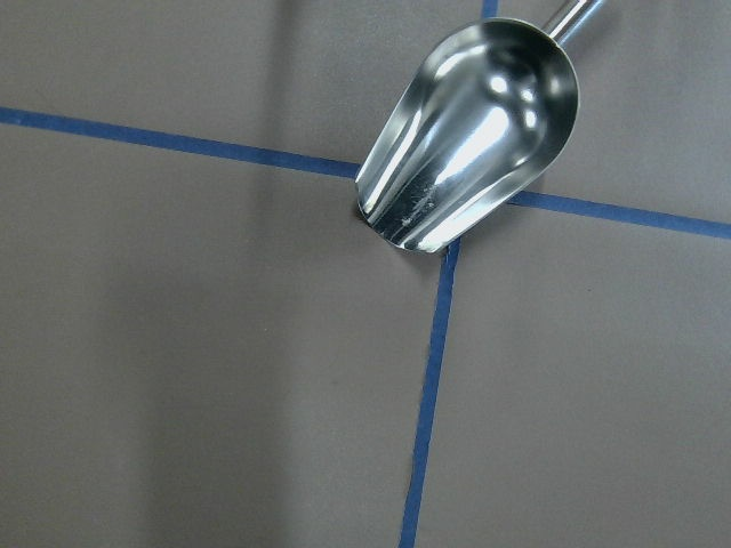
Give me the range from the camera to the metal scoop at <475, 130>.
323mm
Depth reading at pixel <318, 196>?
342mm
I'd like to know the distance between pixel <10, 437> and pixel <318, 196>.
249mm
Depth to pixel <260, 393>, please.
341mm
Please report the distance between the lens and pixel <516, 49>.
310mm
Distance from pixel <279, 338> to pixel <260, 393>?
37mm
